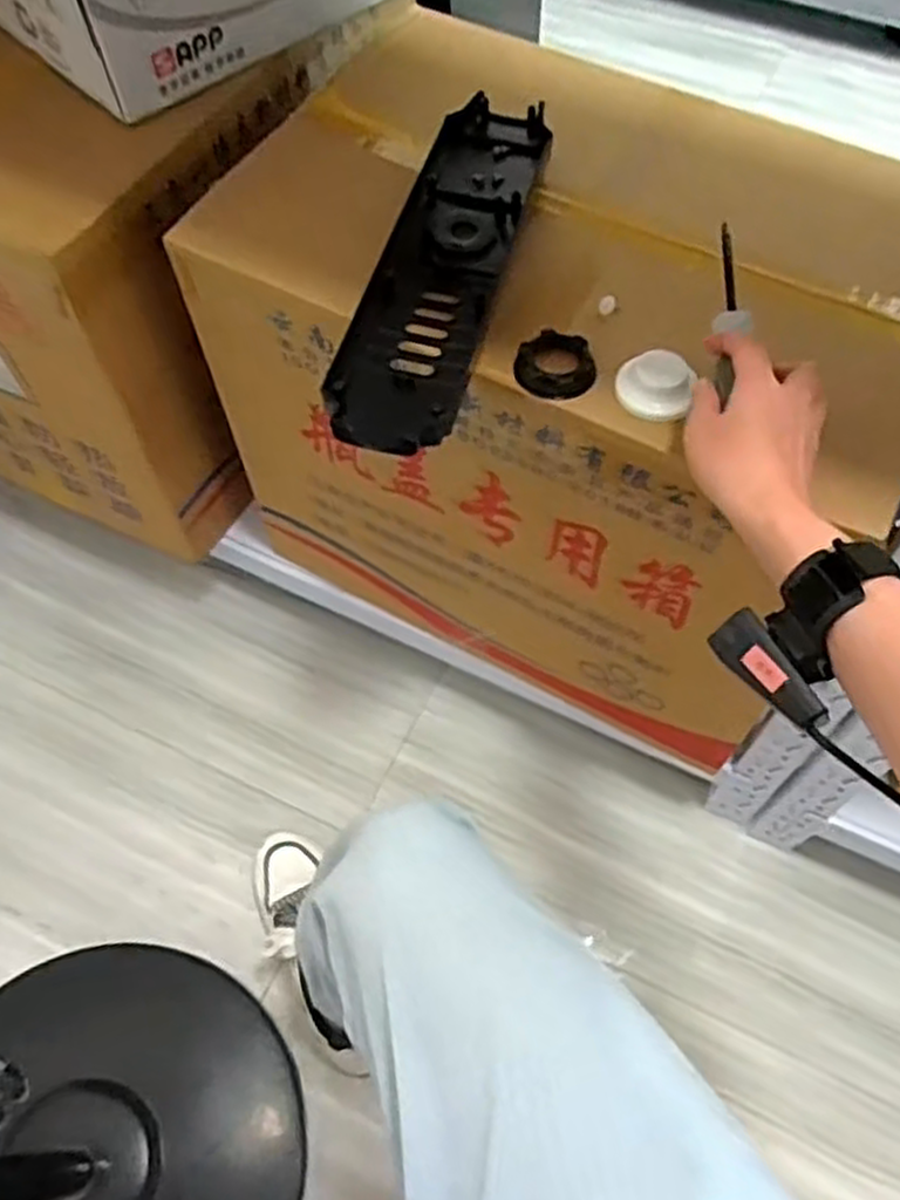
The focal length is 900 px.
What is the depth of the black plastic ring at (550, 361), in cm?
63.5
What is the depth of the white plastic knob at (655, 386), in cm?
61.0
